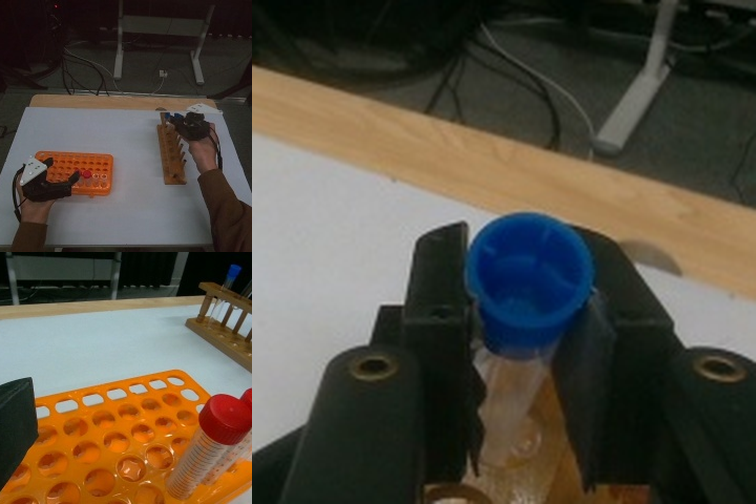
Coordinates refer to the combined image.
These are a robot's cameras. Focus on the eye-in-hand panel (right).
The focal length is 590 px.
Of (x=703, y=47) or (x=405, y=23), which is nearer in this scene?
(x=405, y=23)

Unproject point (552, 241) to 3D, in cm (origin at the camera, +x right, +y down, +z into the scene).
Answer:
(0.7, -0.2, 8.8)

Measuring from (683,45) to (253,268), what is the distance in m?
1.746

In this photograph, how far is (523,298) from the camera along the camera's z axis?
0.094m

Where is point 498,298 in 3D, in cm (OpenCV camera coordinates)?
(-0.1, 0.7, 9.4)

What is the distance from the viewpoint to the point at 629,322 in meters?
0.075

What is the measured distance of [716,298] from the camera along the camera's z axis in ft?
1.015

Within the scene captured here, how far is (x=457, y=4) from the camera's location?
5.649 ft

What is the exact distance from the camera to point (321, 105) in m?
0.452

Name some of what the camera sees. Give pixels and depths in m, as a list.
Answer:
- blue-capped tube [531,276]: 0.093 m

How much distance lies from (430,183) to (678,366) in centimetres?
33.4

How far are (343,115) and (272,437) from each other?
27.2 centimetres

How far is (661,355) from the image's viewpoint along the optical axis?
0.076 m

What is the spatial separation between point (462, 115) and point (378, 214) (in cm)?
124.3

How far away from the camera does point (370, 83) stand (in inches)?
63.18

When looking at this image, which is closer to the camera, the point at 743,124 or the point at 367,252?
the point at 367,252

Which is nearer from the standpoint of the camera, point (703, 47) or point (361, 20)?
point (361, 20)

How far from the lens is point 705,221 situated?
379mm
